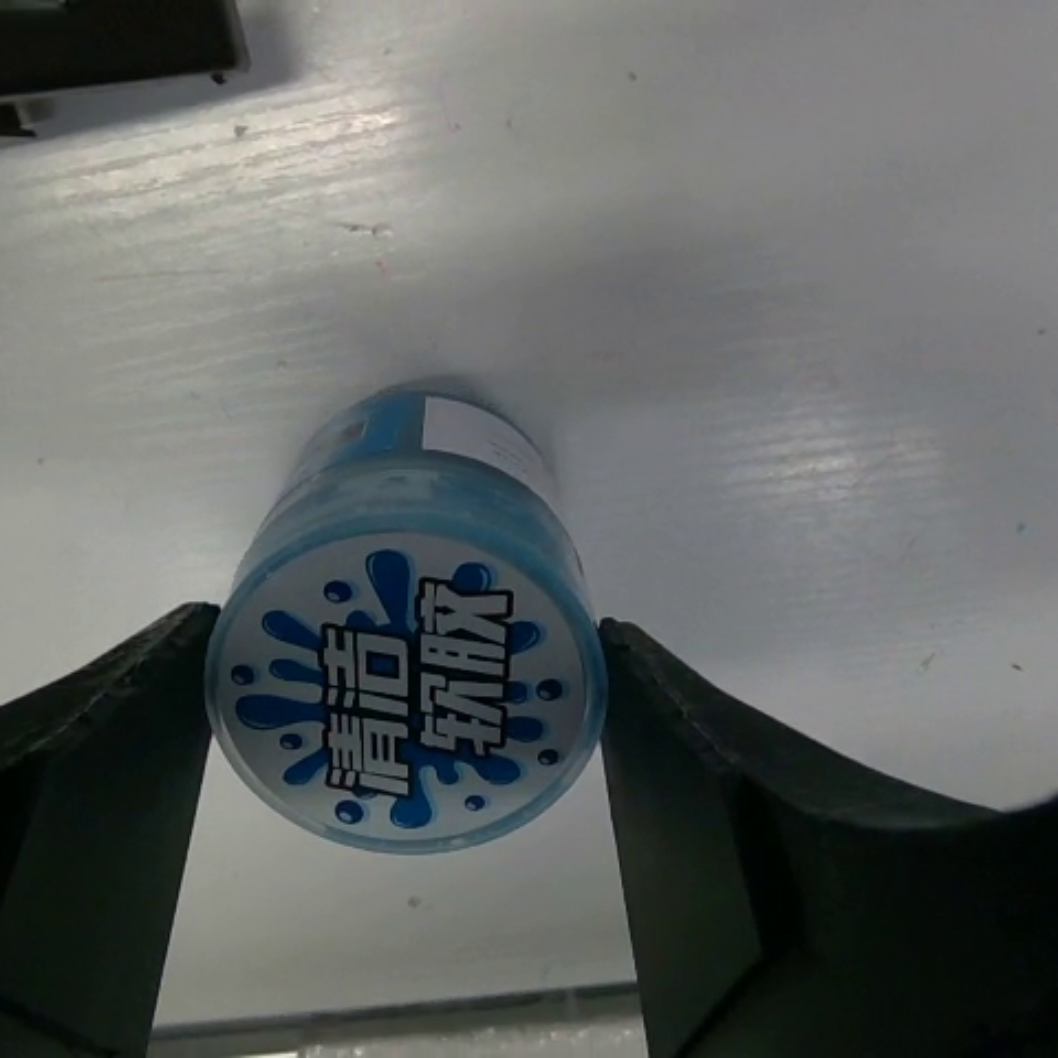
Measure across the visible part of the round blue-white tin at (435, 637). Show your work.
True size ~ 6.0 cm
Edges: (251, 545), (600, 720)
Size in the image = sqrt((600 - 251)**2 + (720 - 545)**2) = 390 px
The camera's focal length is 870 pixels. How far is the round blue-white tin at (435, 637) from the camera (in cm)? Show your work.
Distance from the camera = focal length * true size / size in the image = 870 * 6.0 / 390 = 13.4 cm
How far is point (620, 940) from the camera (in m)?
0.268
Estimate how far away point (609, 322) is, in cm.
18.8
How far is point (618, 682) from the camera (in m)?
0.128
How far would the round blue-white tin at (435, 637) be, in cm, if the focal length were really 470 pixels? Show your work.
Distance from the camera = focal length * true size / size in the image = 470 * 6.0 / 390 = 7.2 cm
